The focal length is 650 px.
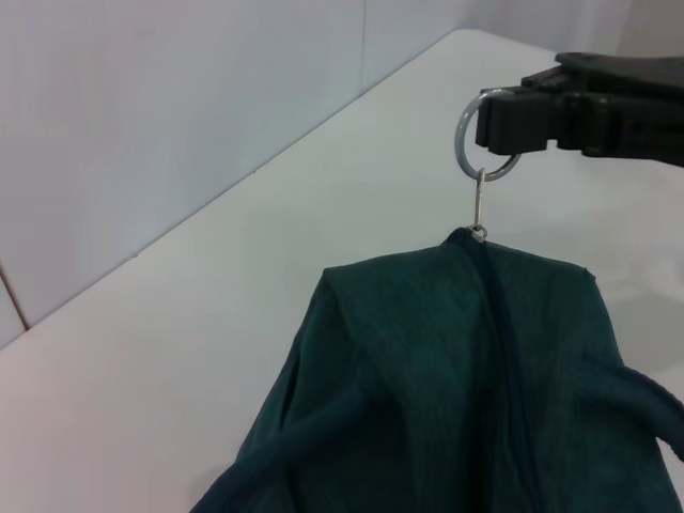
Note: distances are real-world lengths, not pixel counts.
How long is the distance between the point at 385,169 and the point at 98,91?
260 mm

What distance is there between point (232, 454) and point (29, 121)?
0.217 meters

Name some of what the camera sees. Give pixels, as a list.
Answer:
- bag [449,374]

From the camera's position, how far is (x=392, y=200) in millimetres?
542

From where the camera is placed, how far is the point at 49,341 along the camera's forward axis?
42.5 centimetres

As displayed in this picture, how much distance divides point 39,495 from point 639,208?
0.483m

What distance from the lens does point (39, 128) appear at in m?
0.369

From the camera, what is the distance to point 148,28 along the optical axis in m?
0.400

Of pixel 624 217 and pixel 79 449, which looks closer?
pixel 79 449

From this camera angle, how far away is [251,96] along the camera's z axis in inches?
20.14

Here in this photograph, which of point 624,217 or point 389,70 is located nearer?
point 624,217

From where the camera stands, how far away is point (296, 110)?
0.572 m

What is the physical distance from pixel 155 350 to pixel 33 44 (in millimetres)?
193

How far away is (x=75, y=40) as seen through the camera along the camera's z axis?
0.363 meters

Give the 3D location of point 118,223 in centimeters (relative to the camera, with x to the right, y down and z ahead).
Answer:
(-15.1, -2.5, 45.4)

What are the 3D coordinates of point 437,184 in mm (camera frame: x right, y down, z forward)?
(88, -65, 560)

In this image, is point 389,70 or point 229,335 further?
point 389,70

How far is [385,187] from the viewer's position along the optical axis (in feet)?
1.817
